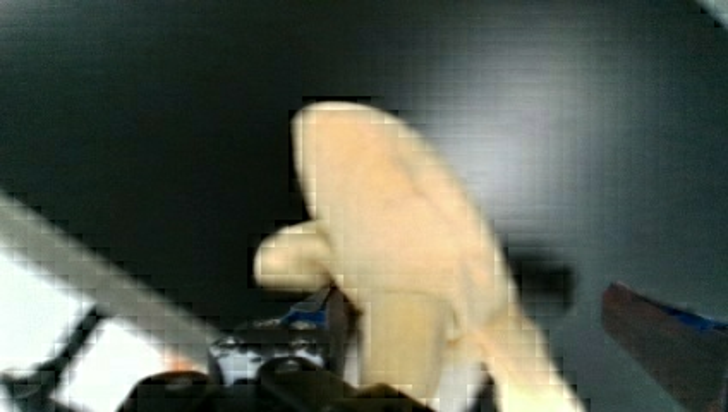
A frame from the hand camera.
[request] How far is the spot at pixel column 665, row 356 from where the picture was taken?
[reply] 13.8 centimetres.
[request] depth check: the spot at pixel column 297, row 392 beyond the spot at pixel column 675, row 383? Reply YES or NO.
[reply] NO.
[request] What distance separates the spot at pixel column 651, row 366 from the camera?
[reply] 14.4 centimetres.
